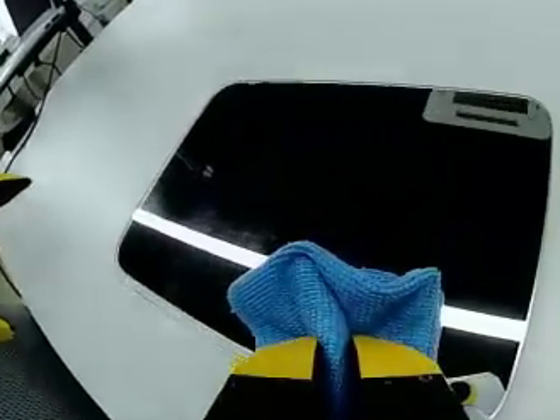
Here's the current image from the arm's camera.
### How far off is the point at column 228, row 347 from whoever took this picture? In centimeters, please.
Its depth is about 16.2 centimeters.

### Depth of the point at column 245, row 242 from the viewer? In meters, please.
Around 0.183 meters.

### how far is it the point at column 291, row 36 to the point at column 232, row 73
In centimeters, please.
6.1 centimeters or so.

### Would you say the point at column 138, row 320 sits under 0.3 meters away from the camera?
Yes

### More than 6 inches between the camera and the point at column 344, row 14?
Yes

